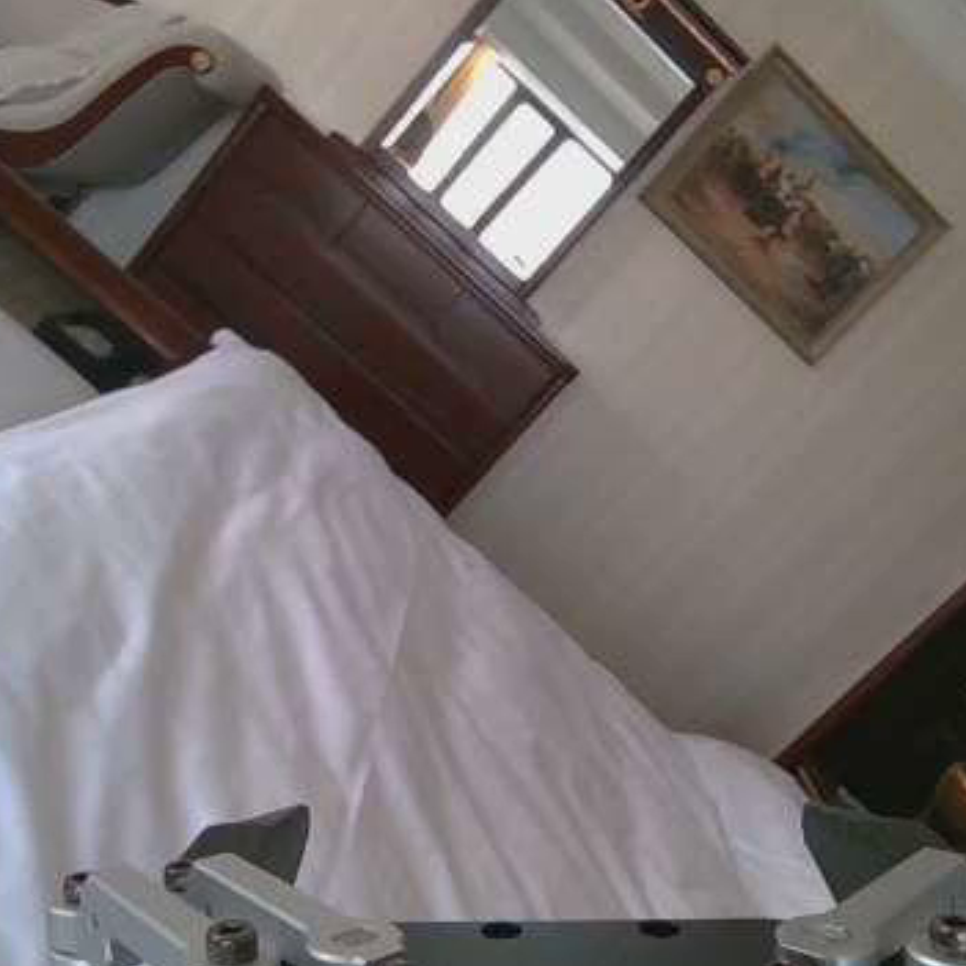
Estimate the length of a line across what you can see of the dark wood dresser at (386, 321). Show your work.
Actual size: about 114.5 cm
Edge pixels: (200, 178), (525, 428)
Apparent size = sqrt((525 - 200)^2 + (428 - 178)^2) = 410 px
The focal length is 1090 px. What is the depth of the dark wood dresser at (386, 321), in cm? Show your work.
Distance from the camera = focal length * actual size / apparent size = 1090 * 114.5 / 410 = 304.4 cm
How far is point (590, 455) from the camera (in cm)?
368.4
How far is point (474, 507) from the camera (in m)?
3.728
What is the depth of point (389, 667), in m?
1.072
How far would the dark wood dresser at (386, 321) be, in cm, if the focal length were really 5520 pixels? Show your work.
Distance from the camera = focal length * actual size / apparent size = 5520 * 114.5 / 410 = 1541.6 cm
